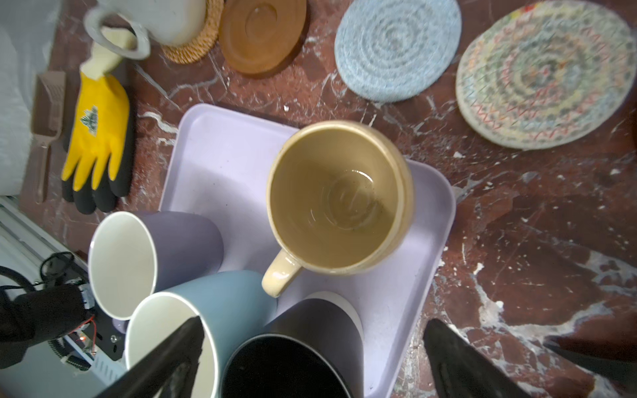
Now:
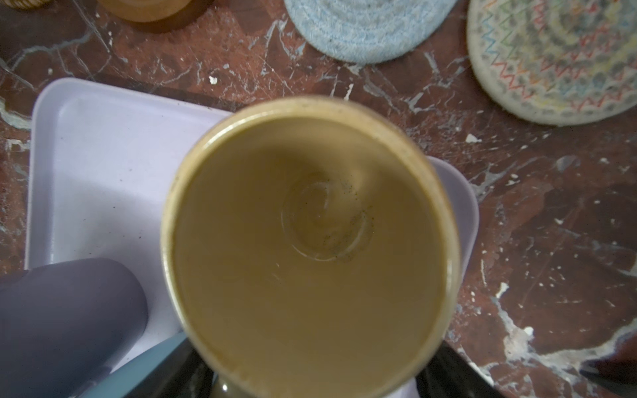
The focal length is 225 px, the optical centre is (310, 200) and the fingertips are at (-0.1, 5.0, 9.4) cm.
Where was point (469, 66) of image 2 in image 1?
[457, 106]
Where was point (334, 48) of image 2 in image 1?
[365, 92]
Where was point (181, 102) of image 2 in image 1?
[265, 120]
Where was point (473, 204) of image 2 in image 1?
[452, 201]
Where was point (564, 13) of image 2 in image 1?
[524, 74]
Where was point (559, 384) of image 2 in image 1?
[525, 353]
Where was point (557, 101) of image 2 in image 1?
[519, 132]
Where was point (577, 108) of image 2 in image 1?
[533, 138]
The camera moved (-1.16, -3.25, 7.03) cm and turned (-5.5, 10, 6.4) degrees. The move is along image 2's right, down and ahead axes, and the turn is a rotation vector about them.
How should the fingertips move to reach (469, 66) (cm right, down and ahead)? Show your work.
Match in image 1: (457, 106)
Lens distortion: small
Corrected for the turn = (457, 106) rotated by (5.5, -10, -6.4) degrees = (400, 76)
Shift in x = 400 − 469 = -69 px
Pixels from centre = 400 − 310 = 90 px
Depth = (focal length × move right − pixels from centre × move ahead) ÷ shift = (225 × (-1.16) − 90 × 7.03) ÷ (-69) = (-261 − 632.7) ÷ (-69) = -893.7 ÷ (-69) = 13.0 cm
Right of the camera ≈ 9.3 cm
Down from the camera ≈ -7.3 cm
From the fingertips = (right, down, depth) − fingertips = (9.3, -7.3, 13.0) − (-0.1, 5.0, 9.4) = (9.4, -12.3, 3.6) cm
Between the fingers? no
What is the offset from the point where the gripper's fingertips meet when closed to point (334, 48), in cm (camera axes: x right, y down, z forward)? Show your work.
Match in image 1: (365, 92)
Lens distortion: small
Corrected for the turn = (365, 92) rotated by (5.5, -10, -6.4) degrees = (313, 63)
Shift in x = 313 − 334 = -21 px
Pixels from centre = 313 − 310 = 3 px
Depth = (focal length × move right − pixels from centre × move ahead) ÷ shift = (225 × (-1.16) − 3 × 7.03) ÷ (-21) = (-261 − 21.09) ÷ (-21) = -282.09 ÷ (-21) = 13.4 cm
Right of the camera ≈ 1.5 cm
Down from the camera ≈ -8.5 cm
From the fingertips = (right, down, depth) − fingertips = (1.5, -8.5, 13.4) − (-0.1, 5.0, 9.4) = (1.6, -13.5, 4.0) cm
Between the fingers? no
